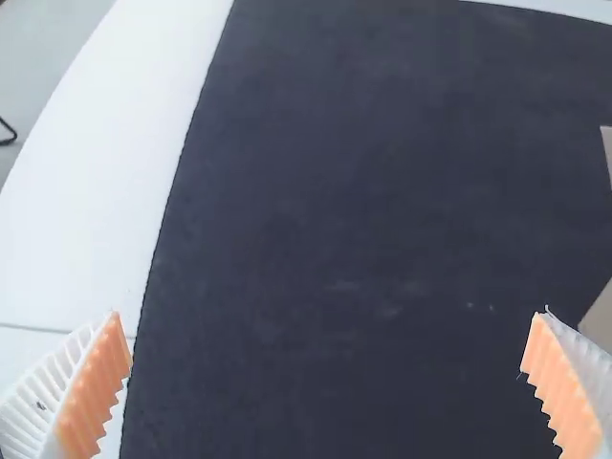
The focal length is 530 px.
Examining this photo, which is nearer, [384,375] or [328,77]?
[384,375]

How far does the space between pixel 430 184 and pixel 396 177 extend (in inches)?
1.42

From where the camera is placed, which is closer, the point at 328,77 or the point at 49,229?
the point at 49,229

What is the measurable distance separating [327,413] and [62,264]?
311mm

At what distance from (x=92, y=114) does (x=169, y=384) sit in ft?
1.367

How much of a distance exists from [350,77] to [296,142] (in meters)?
0.141

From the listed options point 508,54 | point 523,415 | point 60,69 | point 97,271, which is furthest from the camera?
point 60,69

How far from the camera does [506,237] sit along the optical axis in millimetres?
488

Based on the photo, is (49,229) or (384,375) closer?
(384,375)

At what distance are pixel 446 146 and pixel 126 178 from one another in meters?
0.359

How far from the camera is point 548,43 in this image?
2.393 ft

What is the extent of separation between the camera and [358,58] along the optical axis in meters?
0.675

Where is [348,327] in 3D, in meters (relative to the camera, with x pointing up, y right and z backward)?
(-0.073, 0.015, -0.432)

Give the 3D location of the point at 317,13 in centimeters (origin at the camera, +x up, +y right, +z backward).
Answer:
(35.3, -1.9, -76.1)

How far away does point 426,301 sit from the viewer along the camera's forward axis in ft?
1.465

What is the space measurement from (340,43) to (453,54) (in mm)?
161

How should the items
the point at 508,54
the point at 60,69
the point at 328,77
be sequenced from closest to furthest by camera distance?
the point at 328,77
the point at 508,54
the point at 60,69

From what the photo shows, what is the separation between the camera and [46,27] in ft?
7.076

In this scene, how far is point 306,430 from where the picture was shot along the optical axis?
1.239ft

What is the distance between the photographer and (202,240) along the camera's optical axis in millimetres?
488

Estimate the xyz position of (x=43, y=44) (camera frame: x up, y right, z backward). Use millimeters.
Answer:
(952, -1400, -2038)

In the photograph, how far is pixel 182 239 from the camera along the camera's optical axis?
0.488 meters

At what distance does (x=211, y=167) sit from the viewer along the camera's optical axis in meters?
0.548
